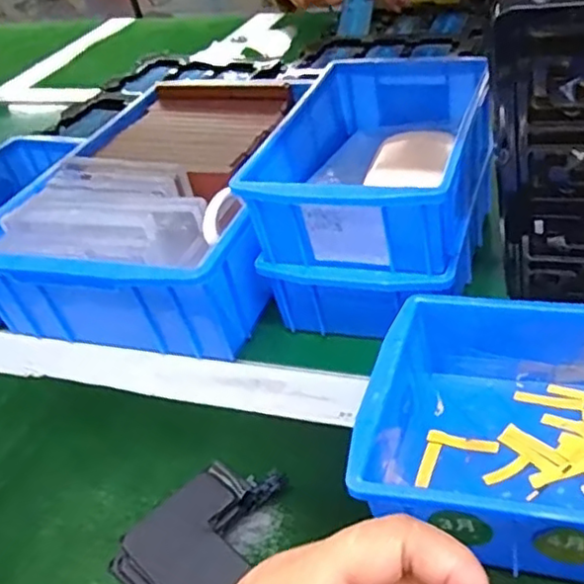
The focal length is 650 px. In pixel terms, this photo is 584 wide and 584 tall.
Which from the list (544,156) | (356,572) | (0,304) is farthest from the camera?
(0,304)

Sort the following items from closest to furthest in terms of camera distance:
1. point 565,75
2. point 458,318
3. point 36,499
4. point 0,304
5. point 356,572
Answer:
point 356,572 → point 565,75 → point 458,318 → point 36,499 → point 0,304

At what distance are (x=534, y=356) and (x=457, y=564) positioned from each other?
7.72 inches

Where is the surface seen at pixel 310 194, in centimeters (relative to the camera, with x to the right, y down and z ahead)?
(1.2, -5.5, 37.7)

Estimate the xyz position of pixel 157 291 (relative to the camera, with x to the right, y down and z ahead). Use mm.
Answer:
(-82, 0, 424)

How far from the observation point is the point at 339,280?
0.414 meters

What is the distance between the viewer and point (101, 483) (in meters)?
0.400

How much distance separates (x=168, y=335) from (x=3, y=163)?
0.326 m

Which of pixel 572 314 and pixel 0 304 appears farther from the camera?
pixel 0 304

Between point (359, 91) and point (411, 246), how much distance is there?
0.200m

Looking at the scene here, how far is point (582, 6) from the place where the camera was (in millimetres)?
236

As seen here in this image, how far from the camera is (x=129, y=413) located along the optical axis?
42.9cm

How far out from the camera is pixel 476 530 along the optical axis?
0.281m

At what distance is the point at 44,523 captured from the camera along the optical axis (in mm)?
387

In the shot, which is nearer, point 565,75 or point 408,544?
point 408,544

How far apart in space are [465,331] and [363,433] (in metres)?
0.100

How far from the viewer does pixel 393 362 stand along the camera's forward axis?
33.3cm

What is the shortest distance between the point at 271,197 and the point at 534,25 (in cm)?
18.0

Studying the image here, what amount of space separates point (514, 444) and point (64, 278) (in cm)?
29.2

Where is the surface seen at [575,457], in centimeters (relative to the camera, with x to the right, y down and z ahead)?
(14.7, 8.6, 32.2)

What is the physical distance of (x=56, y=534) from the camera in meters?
0.380

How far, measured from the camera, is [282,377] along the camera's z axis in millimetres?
434

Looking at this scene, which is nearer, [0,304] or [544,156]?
[544,156]
